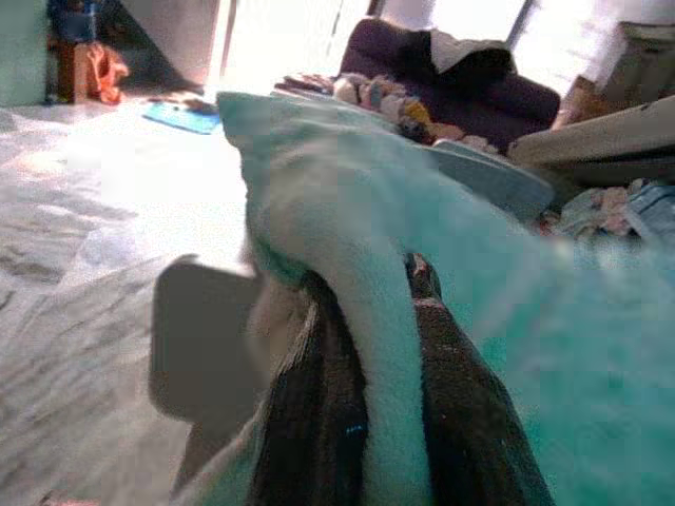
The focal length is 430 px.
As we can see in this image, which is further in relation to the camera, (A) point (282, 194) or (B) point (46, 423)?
(B) point (46, 423)

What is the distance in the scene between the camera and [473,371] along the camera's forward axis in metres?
0.063

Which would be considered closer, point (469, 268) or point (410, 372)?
point (410, 372)

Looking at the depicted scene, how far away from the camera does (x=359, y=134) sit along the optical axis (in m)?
0.129

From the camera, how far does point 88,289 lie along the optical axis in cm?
120.3

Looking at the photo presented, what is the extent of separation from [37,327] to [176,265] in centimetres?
89.9

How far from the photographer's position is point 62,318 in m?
1.096

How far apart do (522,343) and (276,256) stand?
2.79 inches

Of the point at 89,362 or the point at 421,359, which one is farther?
the point at 89,362

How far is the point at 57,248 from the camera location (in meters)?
1.299

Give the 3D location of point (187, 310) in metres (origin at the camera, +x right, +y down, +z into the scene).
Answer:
(-0.151, 0.056, 0.413)

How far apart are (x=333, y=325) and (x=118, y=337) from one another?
1.205 m

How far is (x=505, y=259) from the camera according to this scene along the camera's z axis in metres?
0.136

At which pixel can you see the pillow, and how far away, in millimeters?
[369, 295], 64 millimeters

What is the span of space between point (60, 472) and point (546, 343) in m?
1.013

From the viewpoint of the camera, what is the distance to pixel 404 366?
6.0 centimetres

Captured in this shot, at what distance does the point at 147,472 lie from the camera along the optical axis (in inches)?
33.99

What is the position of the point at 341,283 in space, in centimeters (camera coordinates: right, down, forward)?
(0.0, 0.5, 6.7)
